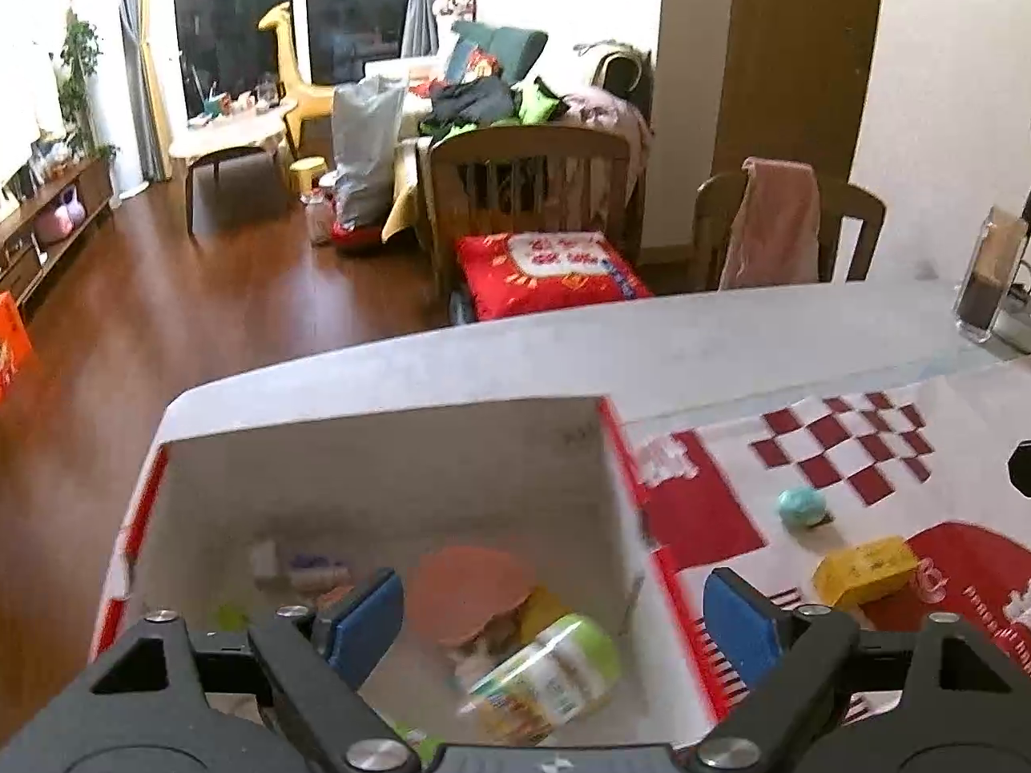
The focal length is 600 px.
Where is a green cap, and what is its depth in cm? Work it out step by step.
Location: (596, 651)
Endpoints: (554, 623), (619, 664)
Span in the image = √((619 − 554)² + (664 − 623)²) = 77 px
Real span ≈ 3.9 cm
Distance from the camera = focal length × real span ÷ span in the image = 600 × 3.9 ÷ 77 = 30.4 cm
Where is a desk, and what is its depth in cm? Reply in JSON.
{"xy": [722, 350], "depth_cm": 59.0}
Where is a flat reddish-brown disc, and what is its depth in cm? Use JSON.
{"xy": [469, 590], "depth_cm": 34.4}
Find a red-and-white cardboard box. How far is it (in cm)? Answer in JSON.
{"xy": [626, 478], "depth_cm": 31.0}
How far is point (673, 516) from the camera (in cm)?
42.7
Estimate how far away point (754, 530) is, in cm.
41.7
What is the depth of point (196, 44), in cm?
319.7
